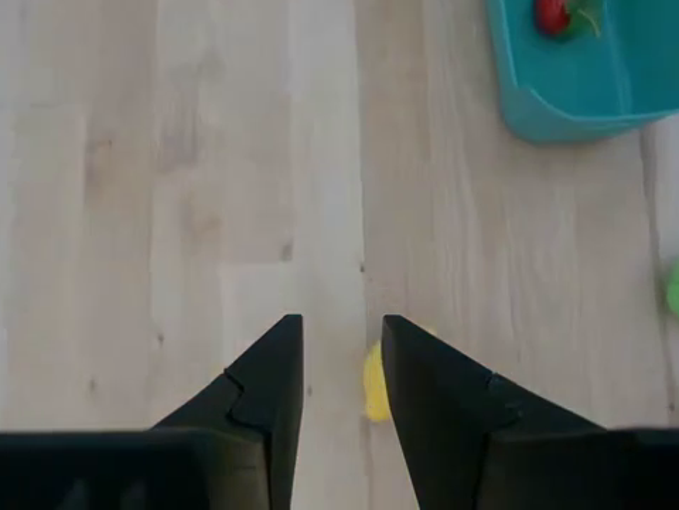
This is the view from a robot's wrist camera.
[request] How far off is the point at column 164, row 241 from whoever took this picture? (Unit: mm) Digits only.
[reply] 293
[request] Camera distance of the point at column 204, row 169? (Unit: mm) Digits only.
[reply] 302
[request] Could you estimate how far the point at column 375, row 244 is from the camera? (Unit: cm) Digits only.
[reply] 30.0
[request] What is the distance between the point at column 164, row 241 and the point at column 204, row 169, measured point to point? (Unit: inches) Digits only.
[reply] 2.2
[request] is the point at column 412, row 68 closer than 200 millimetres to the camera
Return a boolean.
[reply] False
